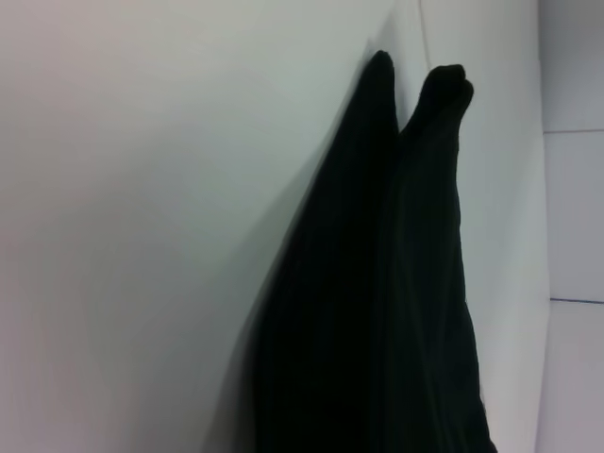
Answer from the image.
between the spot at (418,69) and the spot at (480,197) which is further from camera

spot at (480,197)

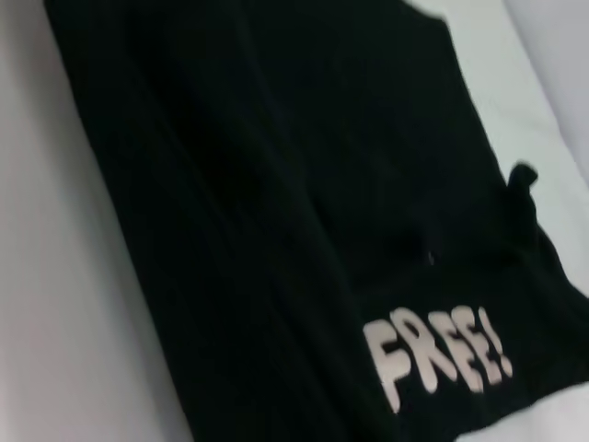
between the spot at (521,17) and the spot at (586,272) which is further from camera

spot at (521,17)

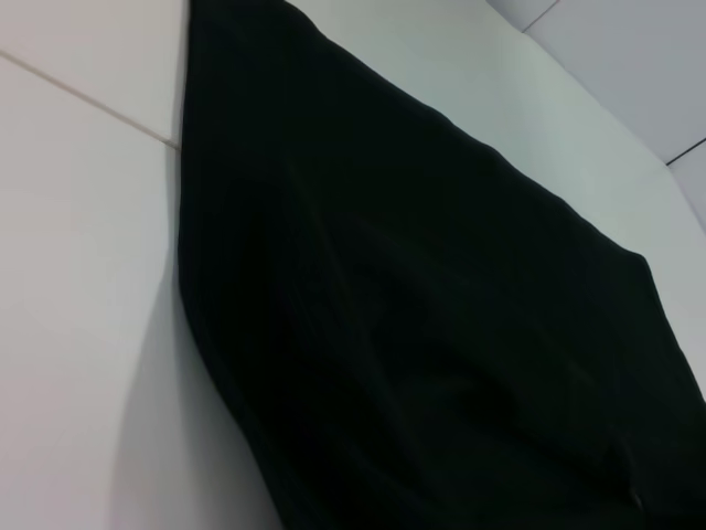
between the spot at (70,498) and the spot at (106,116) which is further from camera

spot at (106,116)

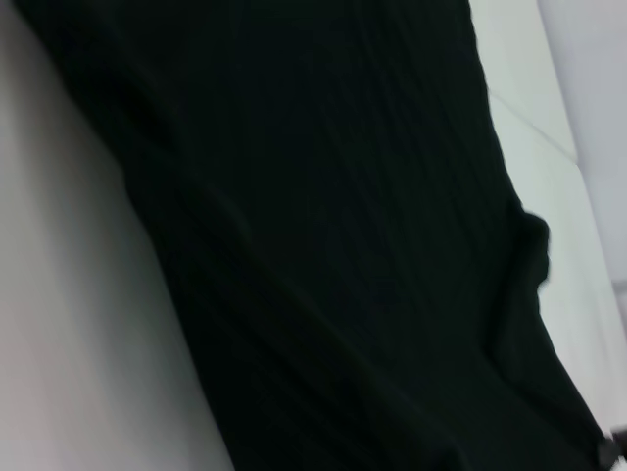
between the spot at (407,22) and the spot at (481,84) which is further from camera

spot at (481,84)

